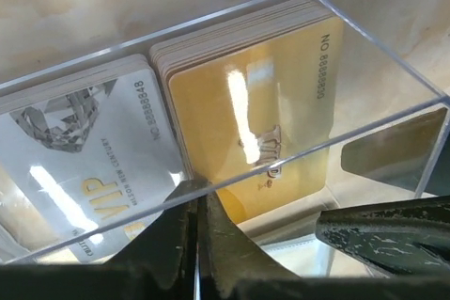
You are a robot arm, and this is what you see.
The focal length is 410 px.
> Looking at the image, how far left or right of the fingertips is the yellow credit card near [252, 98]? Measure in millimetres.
17 mm to the right
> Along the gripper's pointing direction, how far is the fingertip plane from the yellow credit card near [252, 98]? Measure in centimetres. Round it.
about 1 cm
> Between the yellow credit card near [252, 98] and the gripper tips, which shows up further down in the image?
the gripper tips
